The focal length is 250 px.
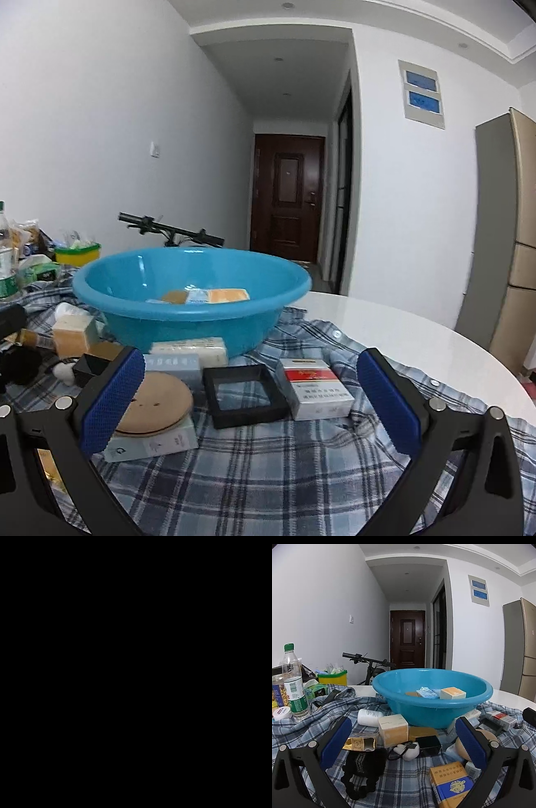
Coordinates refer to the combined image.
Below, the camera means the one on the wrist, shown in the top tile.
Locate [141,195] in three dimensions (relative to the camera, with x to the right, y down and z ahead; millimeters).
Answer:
(-725, -425, 1297)

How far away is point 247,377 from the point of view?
254mm

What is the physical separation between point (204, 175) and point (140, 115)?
1067 mm

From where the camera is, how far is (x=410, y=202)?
1429 millimetres

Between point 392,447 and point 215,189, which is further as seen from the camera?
point 215,189

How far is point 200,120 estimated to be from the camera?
1.89 metres

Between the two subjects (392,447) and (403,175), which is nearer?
(392,447)

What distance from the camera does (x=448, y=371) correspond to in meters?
0.28

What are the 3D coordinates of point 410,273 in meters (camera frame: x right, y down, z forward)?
(0.978, 0.026, 1.534)

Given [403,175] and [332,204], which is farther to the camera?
[332,204]

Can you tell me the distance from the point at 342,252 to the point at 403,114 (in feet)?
5.09

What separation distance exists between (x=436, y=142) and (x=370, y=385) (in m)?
1.87

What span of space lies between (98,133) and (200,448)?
1244mm

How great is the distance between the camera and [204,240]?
3.545 ft

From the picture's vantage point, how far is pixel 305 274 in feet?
1.18

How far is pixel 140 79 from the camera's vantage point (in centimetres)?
100.3

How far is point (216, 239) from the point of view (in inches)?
44.61

